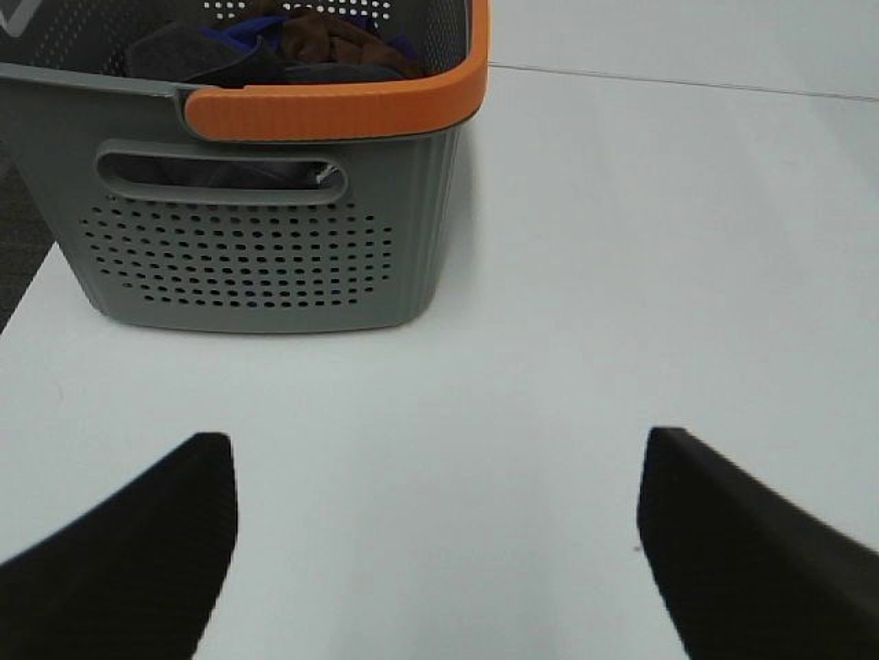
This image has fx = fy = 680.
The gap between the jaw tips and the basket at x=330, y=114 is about 22.7 cm.
